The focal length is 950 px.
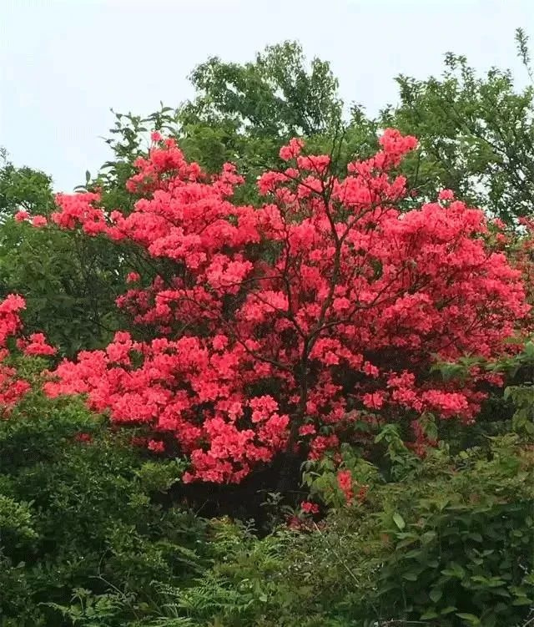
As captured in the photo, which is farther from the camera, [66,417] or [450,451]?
[450,451]

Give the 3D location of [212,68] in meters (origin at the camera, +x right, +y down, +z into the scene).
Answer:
(-1.01, -4.51, 17.44)

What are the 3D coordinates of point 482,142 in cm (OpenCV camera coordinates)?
(302, -240, 1327)

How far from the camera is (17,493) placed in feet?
17.3

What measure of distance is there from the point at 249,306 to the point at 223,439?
976 mm

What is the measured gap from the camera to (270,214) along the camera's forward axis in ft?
23.1

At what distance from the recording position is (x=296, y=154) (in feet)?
23.7

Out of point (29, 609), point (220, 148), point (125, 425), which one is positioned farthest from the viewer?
point (220, 148)

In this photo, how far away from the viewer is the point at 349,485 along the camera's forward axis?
5.40 meters

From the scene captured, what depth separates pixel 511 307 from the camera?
23.8 ft

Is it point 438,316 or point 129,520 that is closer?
point 129,520

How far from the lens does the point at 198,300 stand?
699cm

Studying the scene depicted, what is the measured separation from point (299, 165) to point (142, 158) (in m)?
1.83

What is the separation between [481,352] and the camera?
709cm

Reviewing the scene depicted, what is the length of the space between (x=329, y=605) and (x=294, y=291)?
128 inches

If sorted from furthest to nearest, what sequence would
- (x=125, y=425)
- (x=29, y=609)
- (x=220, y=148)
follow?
(x=220, y=148), (x=125, y=425), (x=29, y=609)

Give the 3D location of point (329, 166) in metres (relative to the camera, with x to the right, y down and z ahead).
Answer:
(0.44, -1.05, 6.76)

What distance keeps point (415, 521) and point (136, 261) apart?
16.5 feet

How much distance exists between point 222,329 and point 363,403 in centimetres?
118

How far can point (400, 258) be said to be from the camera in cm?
686

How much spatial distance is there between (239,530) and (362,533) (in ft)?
4.68

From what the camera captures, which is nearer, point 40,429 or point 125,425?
point 40,429

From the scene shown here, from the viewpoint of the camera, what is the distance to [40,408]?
18.2 feet
